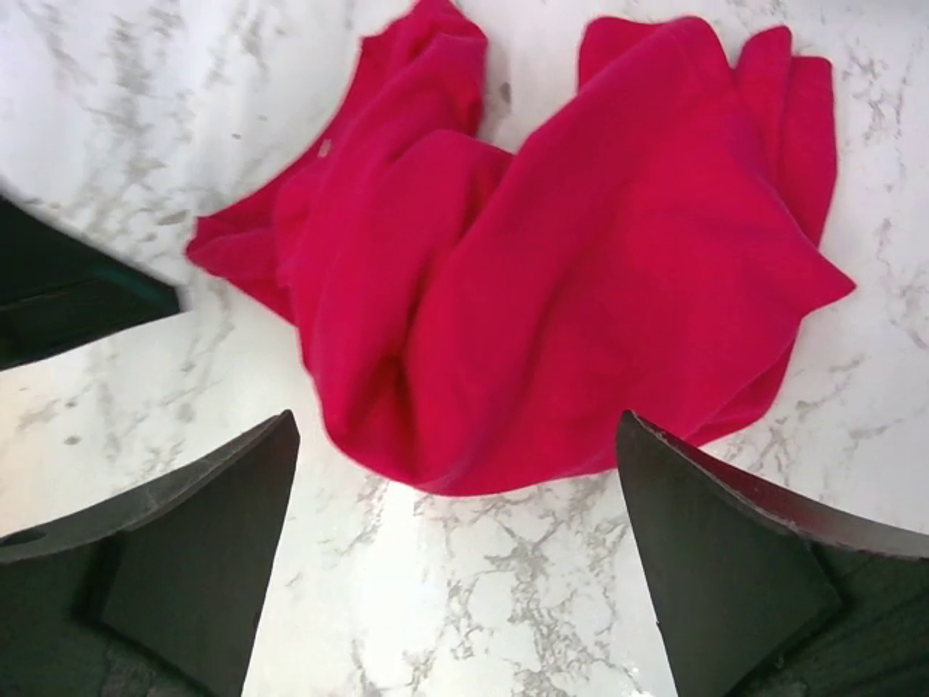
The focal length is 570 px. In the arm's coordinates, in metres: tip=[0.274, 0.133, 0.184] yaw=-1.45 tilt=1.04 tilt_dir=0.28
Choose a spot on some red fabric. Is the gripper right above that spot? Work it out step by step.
Red fabric: pixel (485, 298)
Spot straight below the gripper: (528, 432)
Offset right in the image: about -0.012 m
Offset up in the image: about 0.059 m
Image right, in the arm's axes = (cos(yaw), sin(yaw)) = (cos(-1.45), sin(-1.45)) = (0.121, -0.993)
Image up, in the arm's axes = (-sin(yaw), cos(yaw)) = (0.993, 0.121)
Move = offset right * image right + offset up * image up = -0.012 * (0.121, -0.993) + 0.059 * (0.993, 0.121) = (0.057, 0.019) m
New position = tip + move = (0.274, 0.133) + (0.057, 0.019) = (0.331, 0.152) m
Distance to move = sqrt(0.057^2 + 0.019^2) = 0.060 m
Lined up (within 0.02 m)? 0.060 >= 0.02, so no
